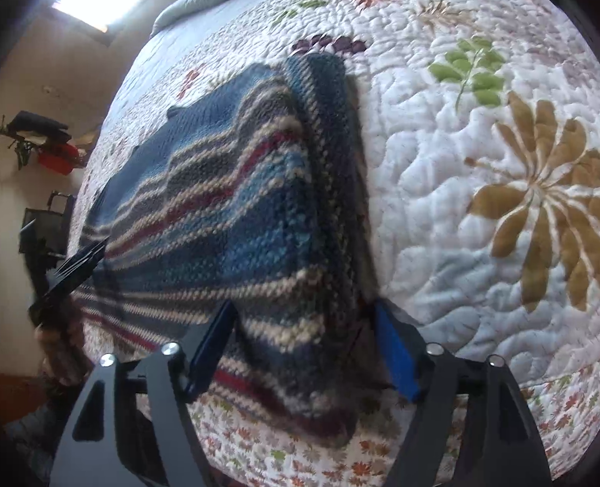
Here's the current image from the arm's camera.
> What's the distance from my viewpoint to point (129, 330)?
7.8 inches
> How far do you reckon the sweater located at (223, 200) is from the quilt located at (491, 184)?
5.3 inches
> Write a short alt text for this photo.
A folded striped knit garment lies on a floral quilt, with gripper fingers in the foreground.
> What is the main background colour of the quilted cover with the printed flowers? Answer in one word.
White
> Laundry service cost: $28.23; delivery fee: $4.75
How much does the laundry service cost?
The laundry service costs $28.23.
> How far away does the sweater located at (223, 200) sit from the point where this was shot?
4.7 inches
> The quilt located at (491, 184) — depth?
3.1 inches
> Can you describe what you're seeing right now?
I see a folded, striped knitted garment on a flower-patterned quilt, with my gripper's dark fingers reaching towards it and another gripper-like device at the left.
